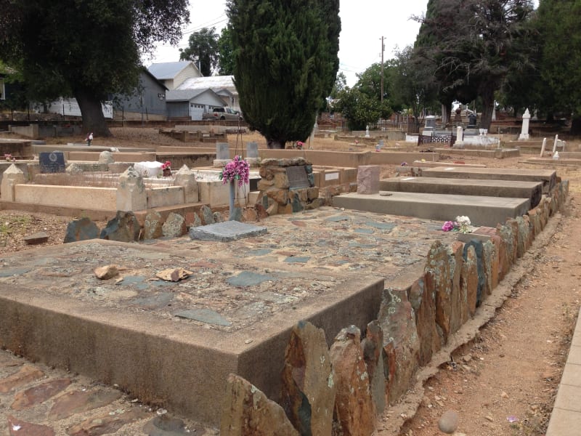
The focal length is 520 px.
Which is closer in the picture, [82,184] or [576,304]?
[576,304]

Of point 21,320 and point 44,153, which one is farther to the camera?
point 44,153

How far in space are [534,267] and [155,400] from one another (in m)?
5.57

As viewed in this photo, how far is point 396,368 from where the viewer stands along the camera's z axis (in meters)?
3.32

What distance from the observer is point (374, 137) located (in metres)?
35.8

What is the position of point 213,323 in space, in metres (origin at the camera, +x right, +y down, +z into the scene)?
(-0.43, 0.60, 2.94)

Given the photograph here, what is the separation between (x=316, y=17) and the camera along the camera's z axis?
858 inches

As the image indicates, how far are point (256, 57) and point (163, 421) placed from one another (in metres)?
20.1

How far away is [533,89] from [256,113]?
81.5 ft

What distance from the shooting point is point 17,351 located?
3322 millimetres

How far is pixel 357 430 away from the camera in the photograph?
2725mm

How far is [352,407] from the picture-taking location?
2693 millimetres

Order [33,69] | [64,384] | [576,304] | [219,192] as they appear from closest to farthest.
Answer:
[64,384]
[576,304]
[219,192]
[33,69]

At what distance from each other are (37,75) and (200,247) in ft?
70.4

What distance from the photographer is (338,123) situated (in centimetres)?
5225

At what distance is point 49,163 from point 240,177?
17.2ft

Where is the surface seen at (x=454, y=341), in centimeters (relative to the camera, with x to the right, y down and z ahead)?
(134, 101, 426)

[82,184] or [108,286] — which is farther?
[82,184]

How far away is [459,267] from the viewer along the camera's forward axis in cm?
446

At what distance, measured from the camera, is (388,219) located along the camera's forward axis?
346 inches

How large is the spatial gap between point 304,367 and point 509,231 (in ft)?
15.5

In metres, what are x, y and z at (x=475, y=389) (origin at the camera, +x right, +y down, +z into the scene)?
(1.33, 1.23, 3.73)

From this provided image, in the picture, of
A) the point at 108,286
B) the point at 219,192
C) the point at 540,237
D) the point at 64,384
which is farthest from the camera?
the point at 219,192
